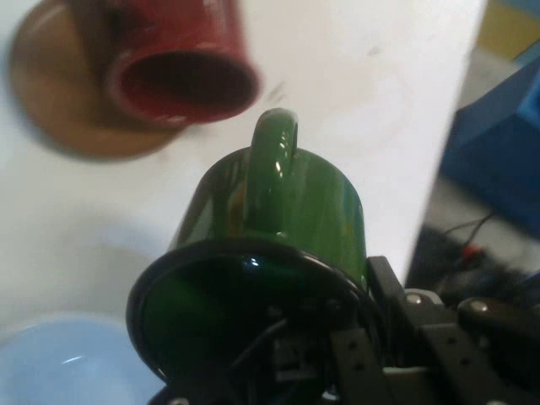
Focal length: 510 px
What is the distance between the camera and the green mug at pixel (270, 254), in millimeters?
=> around 134 mm
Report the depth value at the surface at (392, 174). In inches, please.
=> around 17.4 in
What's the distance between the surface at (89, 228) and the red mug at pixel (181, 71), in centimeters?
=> around 13.8 cm
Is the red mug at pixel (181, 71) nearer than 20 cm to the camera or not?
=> no
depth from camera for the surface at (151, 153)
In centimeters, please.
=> around 40.9 cm
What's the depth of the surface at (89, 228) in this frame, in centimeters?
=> around 39.0 cm
